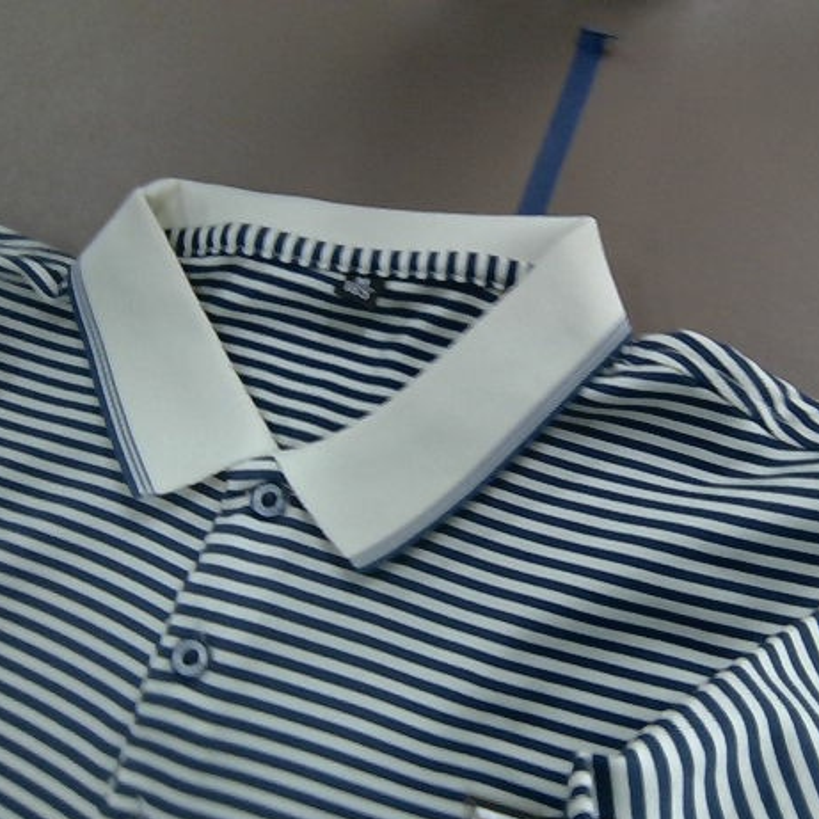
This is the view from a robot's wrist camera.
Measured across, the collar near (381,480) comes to 15.9 cm.
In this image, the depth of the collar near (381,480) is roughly 25.2 cm.
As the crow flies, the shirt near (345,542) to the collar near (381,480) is 2.2 cm.
